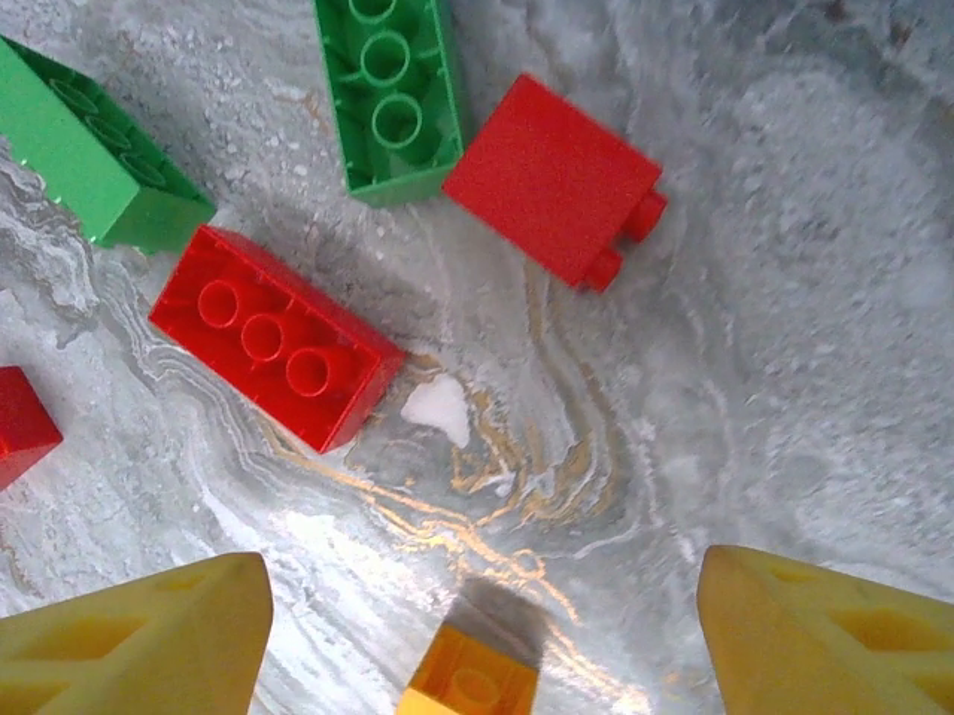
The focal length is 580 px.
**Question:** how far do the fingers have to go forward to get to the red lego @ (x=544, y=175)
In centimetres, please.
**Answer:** 6.3 cm

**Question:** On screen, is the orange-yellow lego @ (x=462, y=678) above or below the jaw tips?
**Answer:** below

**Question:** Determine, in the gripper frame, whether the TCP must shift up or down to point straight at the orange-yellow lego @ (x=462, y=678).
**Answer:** down

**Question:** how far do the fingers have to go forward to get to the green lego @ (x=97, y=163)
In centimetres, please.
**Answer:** 9.0 cm

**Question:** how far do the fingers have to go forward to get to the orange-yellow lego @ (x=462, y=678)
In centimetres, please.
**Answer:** 3.2 cm

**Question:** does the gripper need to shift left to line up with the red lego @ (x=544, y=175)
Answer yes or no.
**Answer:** no

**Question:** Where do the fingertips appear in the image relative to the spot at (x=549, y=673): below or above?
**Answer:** above

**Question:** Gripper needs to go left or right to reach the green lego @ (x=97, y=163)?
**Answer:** left

